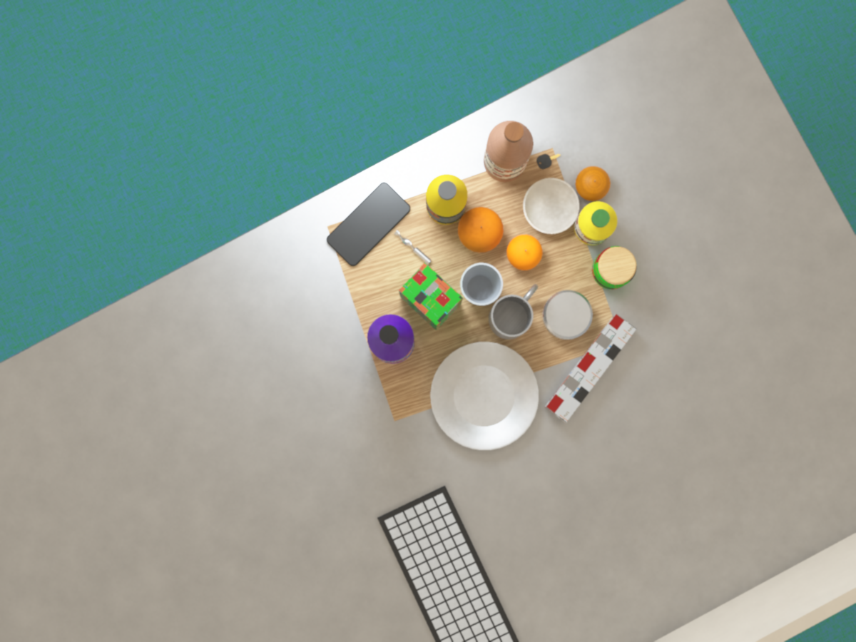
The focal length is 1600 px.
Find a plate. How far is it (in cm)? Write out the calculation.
Position in the image: (484, 396)
Opposite edges: (431, 395), (538, 395)
Size in pixels = 538 - 431 = 107 px
Physical size: about 18.5 cm
Distance from the camera = focal length * physical size / size in pixels = 1600 * 18.5 / 107 = 276.6 cm
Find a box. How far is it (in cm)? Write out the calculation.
Position in the image: (430, 296)
Opposite edges: (410, 277), (450, 315)
Size in pixels = sqrt((450 - 410)^2 + (315 - 277)^2) = 55 px
Physical size: about 9.1 cm
Distance from the camera = focal length * physical size / size in pixels = 1600 * 9.1 / 55 = 264.7 cm
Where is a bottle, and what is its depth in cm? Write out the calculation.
Position in the image: (595, 223)
Opposite edges: (581, 240), (610, 206)
Size in pixels = sqrt((610 - 581)^2 + (240 - 206)^2) = 45 px
Physical size: about 8.0 cm
Distance from the camera = focal length * physical size / size in pixels = 1600 * 8.0 / 45 = 284.4 cm
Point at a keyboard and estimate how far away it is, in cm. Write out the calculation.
Position in the image: (445, 571)
Opposite edges: (414, 595), (482, 563)
Size in pixels = sqrt((482 - 414)^2 + (595 - 563)^2) = 75 px
Physical size: about 12.9 cm
Distance from the camera = focal length * physical size / size in pixels = 1600 * 12.9 / 75 = 275.2 cm
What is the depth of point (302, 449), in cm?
278.2
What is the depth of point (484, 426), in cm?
277.9
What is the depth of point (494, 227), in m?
2.734
